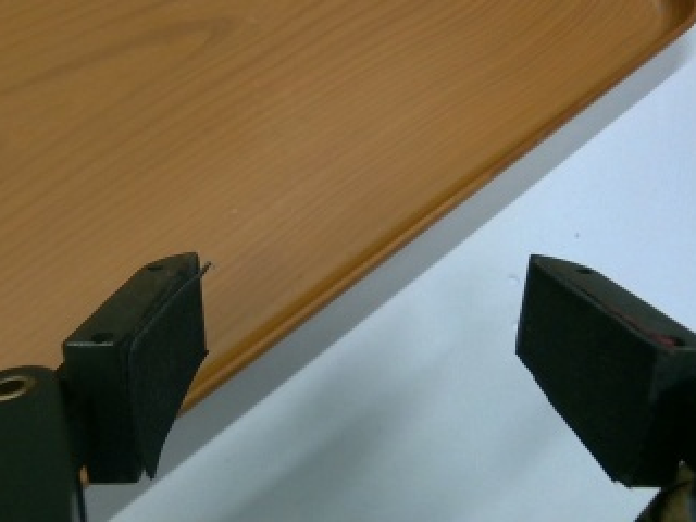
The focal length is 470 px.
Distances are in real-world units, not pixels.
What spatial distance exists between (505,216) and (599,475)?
3.26 inches

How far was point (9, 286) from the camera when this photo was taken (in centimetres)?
14.0

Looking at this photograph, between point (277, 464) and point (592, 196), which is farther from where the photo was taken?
point (592, 196)

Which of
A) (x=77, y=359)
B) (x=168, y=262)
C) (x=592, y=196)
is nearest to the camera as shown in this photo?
(x=77, y=359)

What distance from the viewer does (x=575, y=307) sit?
8.5cm

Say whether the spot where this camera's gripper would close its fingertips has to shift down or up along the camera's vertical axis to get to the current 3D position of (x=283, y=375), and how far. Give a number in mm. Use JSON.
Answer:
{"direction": "down", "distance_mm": 26}

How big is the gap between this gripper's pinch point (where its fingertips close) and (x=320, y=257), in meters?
0.04

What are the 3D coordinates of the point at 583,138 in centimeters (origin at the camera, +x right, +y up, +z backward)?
(8.9, 4.6, -18.4)

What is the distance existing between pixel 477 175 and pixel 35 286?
15.1cm

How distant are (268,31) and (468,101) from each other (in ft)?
0.28

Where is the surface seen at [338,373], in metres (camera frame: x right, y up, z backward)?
(-0.003, -0.033, -0.140)

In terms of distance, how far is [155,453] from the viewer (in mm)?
73

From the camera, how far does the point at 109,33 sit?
0.18m

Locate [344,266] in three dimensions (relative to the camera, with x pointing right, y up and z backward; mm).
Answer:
(-1, -2, -152)

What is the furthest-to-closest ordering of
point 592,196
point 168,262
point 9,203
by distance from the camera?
point 592,196, point 9,203, point 168,262

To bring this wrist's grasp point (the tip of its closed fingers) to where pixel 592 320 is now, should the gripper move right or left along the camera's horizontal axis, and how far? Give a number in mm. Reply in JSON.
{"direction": "right", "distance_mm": 38}

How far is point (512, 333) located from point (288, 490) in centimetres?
8.1

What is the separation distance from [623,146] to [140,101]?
0.18 meters

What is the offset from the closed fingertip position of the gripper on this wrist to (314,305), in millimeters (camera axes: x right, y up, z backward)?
(-12, -5, -24)

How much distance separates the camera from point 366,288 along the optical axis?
0.15 m

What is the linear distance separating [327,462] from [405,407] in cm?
2.7

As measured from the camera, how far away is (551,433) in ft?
0.46

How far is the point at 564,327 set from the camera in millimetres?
88

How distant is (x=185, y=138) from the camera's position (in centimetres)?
16.7

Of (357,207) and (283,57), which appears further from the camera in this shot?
(283,57)

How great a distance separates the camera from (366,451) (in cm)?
13.2

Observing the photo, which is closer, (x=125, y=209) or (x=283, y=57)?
(x=125, y=209)
